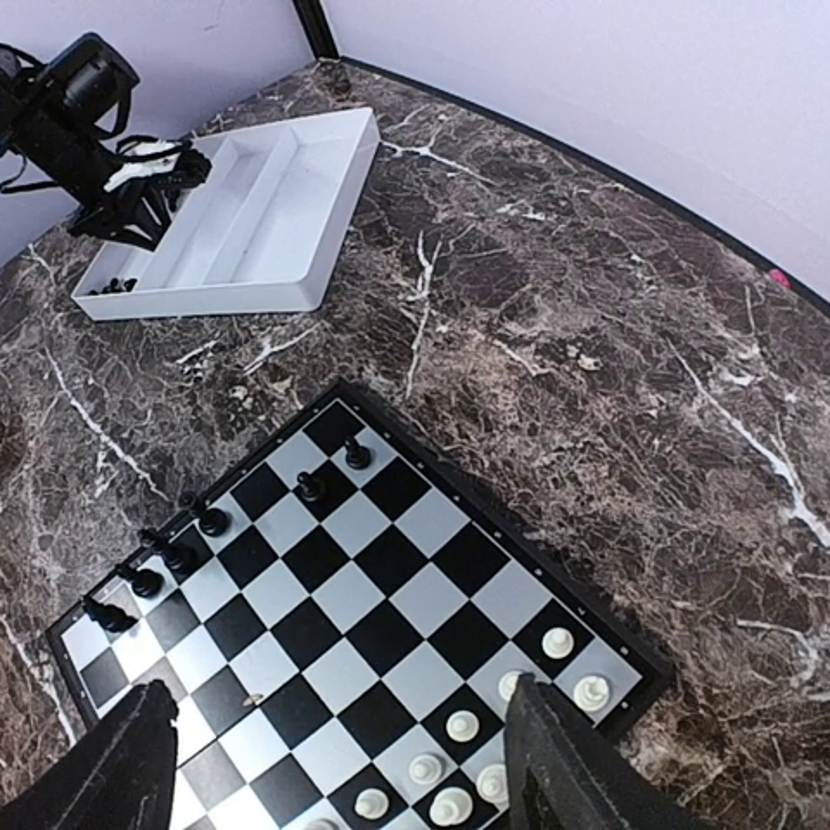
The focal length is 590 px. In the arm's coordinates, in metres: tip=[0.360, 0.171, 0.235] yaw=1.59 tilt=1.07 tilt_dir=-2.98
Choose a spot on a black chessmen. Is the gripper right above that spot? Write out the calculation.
Black chessmen: pixel (360, 457)
Where the gripper would land: (454, 751)
Error right in the picture ≈ -0.042 m
Error up in the picture ≈ 0.175 m
Picture right, in the arm's axes = (cos(yaw), sin(yaw)) = (cos(1.59), sin(1.59)) = (-0.019, 1.000)
Picture up, in the arm's axes = (-sin(yaw), cos(yaw)) = (-1.000, -0.019)
Move = error right * picture right + error up * picture up = -0.042 * (-0.019, 1.000) + 0.175 * (-1.000, -0.019) = (-0.174, -0.045) m
Goal = tip + move = (0.360, 0.171) + (-0.174, -0.045) = (0.186, 0.126) m
Distance to move = sqrt((-0.174)^2 + (-0.045)^2) = 0.180 m
Lined up (within 0.02 m)? 0.180 >= 0.02, so no
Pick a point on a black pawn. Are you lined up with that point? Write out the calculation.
Black pawn: pixel (109, 618)
Where the gripper would land: (454, 751)
Error right in the picture ≈ -0.208 m
Error up in the picture ≈ 0.081 m
Picture right, in the arm's axes = (cos(yaw), sin(yaw)) = (cos(1.59), sin(1.59)) = (-0.019, 1.000)
Picture up, in the arm's axes = (-sin(yaw), cos(yaw)) = (-1.000, -0.019)
Move = error right * picture right + error up * picture up = -0.208 * (-0.019, 1.000) + 0.081 * (-1.000, -0.019) = (-0.077, -0.210) m
Goal = tip + move = (0.360, 0.171) + (-0.077, -0.210) = (0.283, -0.039) m
Distance to move = sqrt((-0.077)^2 + (-0.210)^2) = 0.224 m
Lined up (within 0.02 m)? 0.224 >= 0.02, so no
